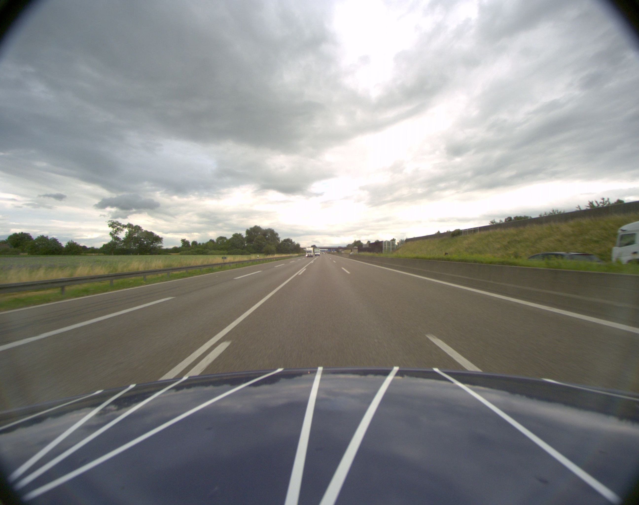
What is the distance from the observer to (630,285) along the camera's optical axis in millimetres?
4551

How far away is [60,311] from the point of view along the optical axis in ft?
23.3

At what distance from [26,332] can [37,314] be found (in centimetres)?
241

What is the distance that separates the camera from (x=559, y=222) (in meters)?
36.2

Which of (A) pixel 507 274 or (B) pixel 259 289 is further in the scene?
(B) pixel 259 289

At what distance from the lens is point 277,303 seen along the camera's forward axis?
7.46 meters

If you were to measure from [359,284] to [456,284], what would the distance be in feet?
14.2

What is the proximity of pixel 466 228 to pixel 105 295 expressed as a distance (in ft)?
231

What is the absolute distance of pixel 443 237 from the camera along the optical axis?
7192 cm

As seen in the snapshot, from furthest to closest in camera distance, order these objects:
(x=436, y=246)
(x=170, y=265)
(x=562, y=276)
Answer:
(x=436, y=246)
(x=170, y=265)
(x=562, y=276)

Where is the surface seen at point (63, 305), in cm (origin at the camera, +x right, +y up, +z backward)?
(-901, -178, -787)

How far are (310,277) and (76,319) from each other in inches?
423

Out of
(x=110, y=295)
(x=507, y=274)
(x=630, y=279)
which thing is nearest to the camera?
(x=630, y=279)

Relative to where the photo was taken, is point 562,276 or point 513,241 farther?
point 513,241

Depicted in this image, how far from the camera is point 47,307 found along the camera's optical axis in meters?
7.58

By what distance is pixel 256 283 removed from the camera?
41.7 ft

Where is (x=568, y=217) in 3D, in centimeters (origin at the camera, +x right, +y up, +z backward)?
(3870, 582, -3506)

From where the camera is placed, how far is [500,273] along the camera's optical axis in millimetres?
7900

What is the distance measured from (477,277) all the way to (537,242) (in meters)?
37.2

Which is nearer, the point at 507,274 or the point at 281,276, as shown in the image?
the point at 507,274

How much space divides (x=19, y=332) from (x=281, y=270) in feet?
54.6

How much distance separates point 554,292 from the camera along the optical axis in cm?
600

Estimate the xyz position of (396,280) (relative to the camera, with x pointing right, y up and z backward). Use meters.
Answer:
(4.09, -1.38, -12.14)
